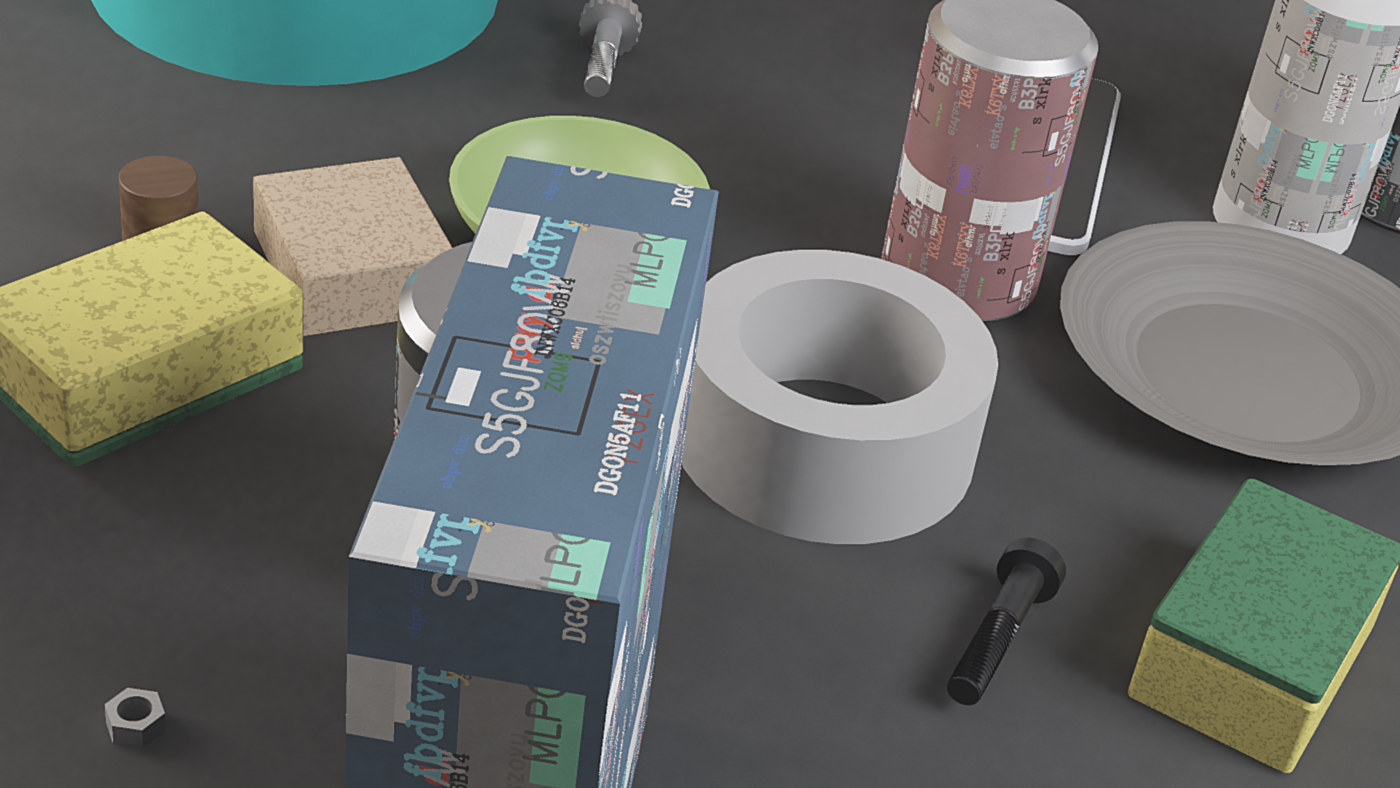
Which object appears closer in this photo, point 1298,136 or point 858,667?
point 858,667

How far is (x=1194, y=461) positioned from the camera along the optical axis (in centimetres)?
83.6

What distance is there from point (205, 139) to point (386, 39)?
9.7 cm

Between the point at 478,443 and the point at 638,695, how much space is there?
0.501ft

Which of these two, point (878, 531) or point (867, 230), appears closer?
point (878, 531)

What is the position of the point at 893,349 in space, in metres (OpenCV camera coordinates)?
(0.073, -0.017, 0.830)

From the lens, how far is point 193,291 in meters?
0.789

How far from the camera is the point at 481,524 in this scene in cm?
46.4

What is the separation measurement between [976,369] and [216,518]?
27.3 centimetres

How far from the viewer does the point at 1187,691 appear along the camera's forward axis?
2.344 ft

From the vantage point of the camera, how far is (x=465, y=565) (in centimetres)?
45.3

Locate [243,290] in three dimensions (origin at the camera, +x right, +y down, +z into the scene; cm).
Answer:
(-16.6, -3.8, 79.3)

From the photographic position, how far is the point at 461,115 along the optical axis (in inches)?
38.38

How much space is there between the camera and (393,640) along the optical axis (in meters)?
0.466

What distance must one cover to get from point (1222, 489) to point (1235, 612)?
0.394 ft

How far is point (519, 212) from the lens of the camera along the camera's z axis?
1.832 feet

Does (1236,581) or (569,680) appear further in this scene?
(1236,581)
